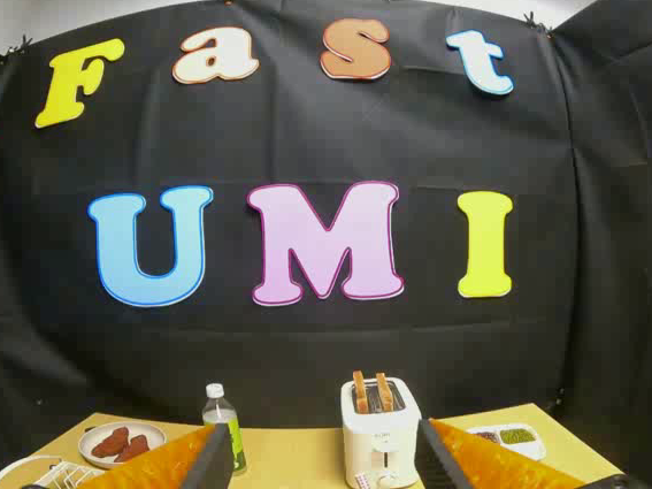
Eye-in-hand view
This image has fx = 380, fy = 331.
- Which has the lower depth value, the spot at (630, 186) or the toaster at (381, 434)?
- The toaster at (381, 434).
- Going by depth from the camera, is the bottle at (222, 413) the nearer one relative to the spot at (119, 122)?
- Yes.
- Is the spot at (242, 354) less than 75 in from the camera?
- Yes.
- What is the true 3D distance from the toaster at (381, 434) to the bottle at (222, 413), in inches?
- 10 in.
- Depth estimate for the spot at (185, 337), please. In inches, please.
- 32 in.
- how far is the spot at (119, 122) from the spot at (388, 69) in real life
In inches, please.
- 28 in.
